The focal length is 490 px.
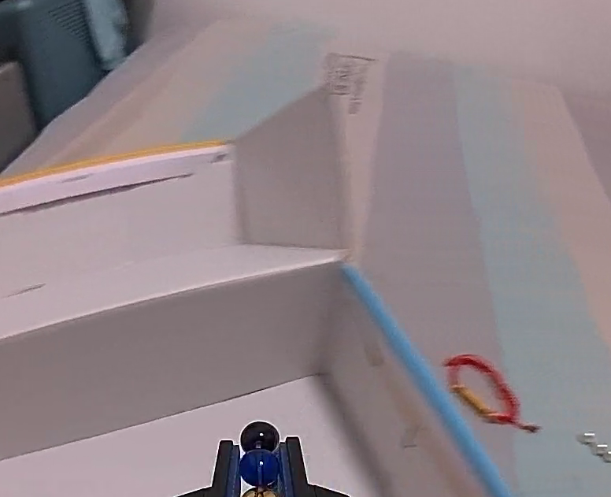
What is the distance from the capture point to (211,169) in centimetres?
51.5

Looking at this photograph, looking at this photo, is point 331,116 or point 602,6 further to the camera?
point 602,6

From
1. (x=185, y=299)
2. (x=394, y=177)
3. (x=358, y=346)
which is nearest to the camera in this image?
(x=185, y=299)

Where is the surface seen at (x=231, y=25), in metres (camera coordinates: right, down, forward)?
(-0.168, -0.572, 1.129)

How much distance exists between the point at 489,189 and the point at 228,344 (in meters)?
0.527

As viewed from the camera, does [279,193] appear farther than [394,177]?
No

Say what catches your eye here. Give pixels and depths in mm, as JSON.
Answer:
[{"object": "open white box", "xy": [119, 338], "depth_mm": 279}]

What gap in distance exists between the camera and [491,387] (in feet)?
1.281

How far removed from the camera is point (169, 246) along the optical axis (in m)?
0.500

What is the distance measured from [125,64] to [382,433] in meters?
1.008

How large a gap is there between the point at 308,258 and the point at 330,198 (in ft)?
0.149

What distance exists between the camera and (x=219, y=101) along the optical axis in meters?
0.855

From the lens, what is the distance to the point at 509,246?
0.587m

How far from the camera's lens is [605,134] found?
0.957m

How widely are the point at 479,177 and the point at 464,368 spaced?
1.349ft

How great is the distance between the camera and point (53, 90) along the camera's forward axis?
2.792 feet

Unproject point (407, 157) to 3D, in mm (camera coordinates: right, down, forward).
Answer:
(161, -147, 752)

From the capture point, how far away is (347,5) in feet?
3.646
